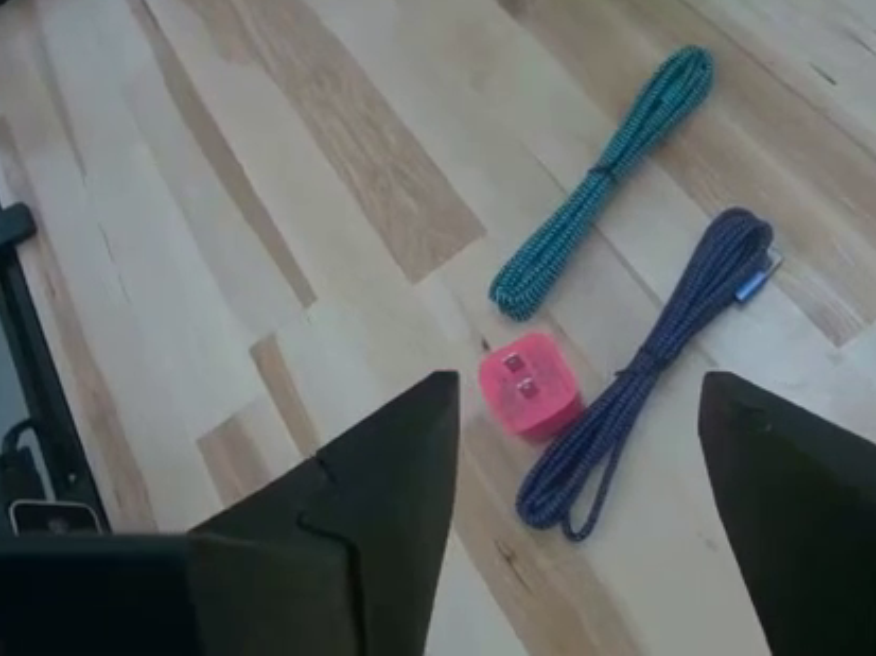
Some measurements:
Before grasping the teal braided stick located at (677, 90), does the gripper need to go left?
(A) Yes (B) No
B
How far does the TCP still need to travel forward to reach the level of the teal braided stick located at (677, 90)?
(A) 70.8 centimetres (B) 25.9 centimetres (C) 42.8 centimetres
B
